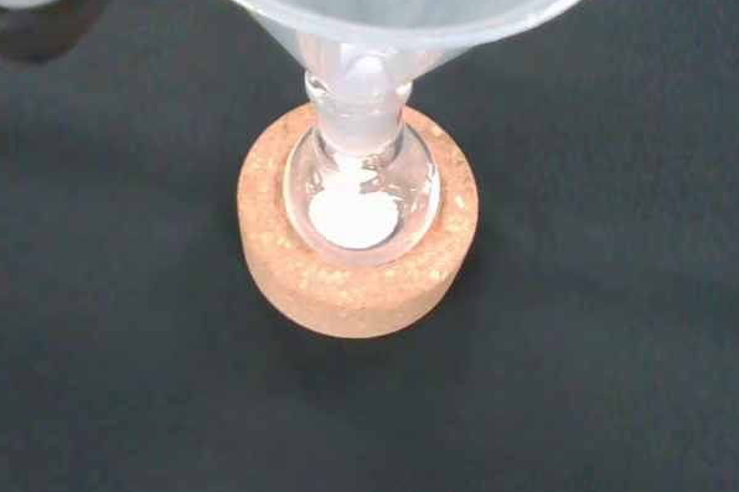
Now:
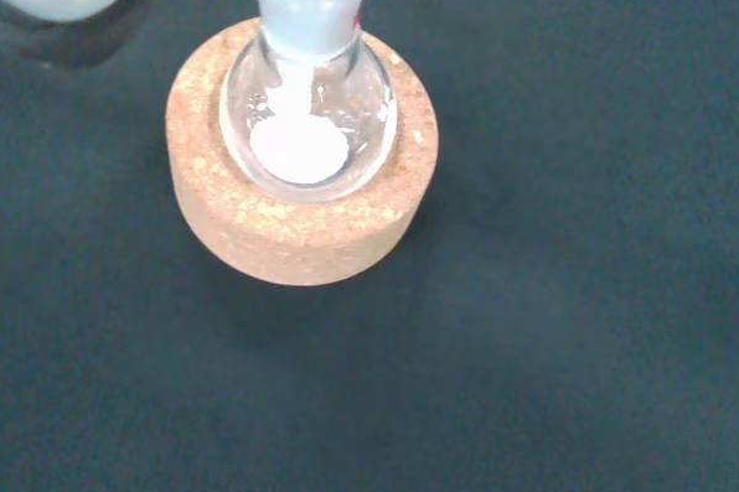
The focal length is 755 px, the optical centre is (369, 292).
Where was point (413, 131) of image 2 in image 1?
[455, 198]
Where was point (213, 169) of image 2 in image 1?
[279, 242]
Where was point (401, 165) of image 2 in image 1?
[444, 229]
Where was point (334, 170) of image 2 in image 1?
[385, 235]
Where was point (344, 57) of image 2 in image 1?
[390, 147]
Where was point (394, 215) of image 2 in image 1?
[440, 276]
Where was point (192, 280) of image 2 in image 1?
[262, 337]
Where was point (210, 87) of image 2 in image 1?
[274, 168]
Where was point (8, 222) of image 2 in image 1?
[101, 291]
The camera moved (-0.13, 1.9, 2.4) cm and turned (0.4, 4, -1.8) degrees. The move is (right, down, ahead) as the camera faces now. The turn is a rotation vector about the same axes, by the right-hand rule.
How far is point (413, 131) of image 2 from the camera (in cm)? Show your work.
Match in image 1: (455, 198)
Lens distortion: small
Without the rotation = (455, 198) rotated by (-0.4, -4, 1.8) degrees = (405, 206)
Parallax in y = 206 − 131 = 75 px
Pixels from centre = 206 − 292 = -86 px
Depth = (focal length × move down − pixels from centre × move ahead) ÷ parallax = (755 × 1.9 − (-86) × 2.4) ÷ 75 = (1434.5 − (-206.4)) ÷ 75 = 1640.9 ÷ 75 = 21.9 cm
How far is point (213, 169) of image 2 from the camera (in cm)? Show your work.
Match in image 1: (279, 242)
Lens distortion: small
Without the rotation = (279, 242) rotated by (-0.4, -4, 1.8) degrees = (227, 243)
Parallax in y = 243 − 169 = 74 px
Pixels from centre = 243 − 292 = -49 px
Depth = (focal length × move down − pixels from centre × move ahead) ÷ parallax = (755 × 1.9 − (-49) × 2.4) ÷ 74 = (1434.5 − (-117.6)) ÷ 74 = 1552.1 ÷ 74 = 21.0 cm
